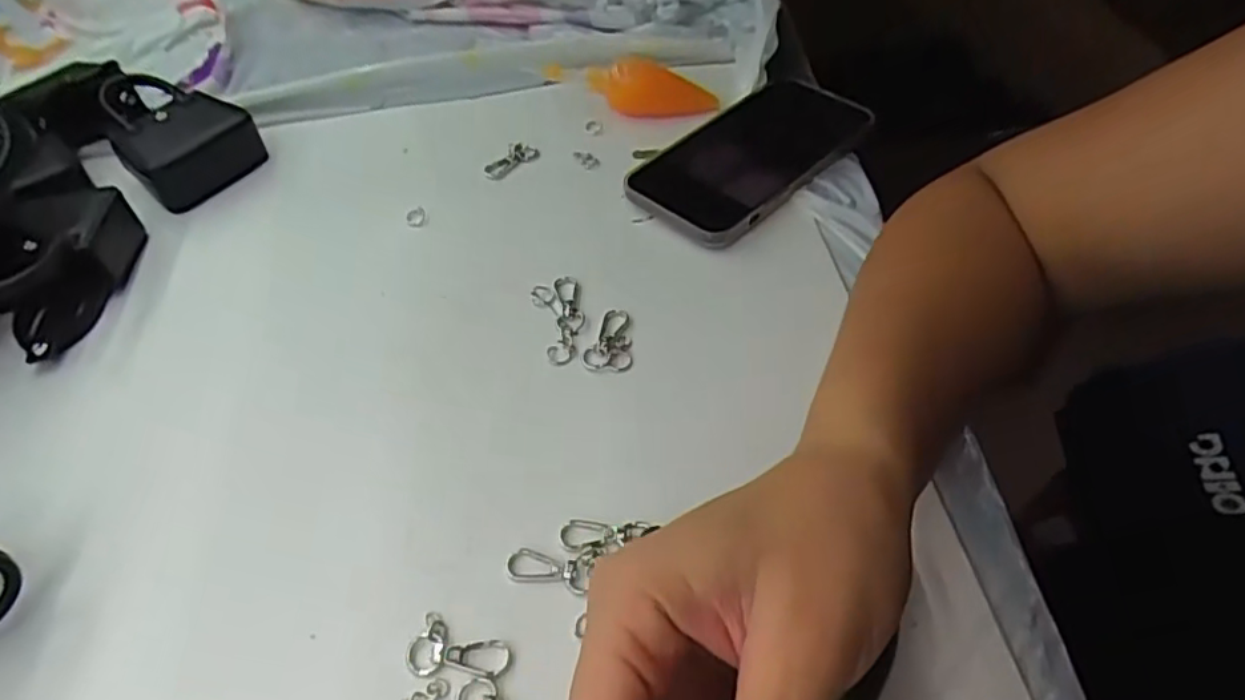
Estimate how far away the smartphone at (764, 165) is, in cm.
46.6
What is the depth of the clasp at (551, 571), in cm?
31.0
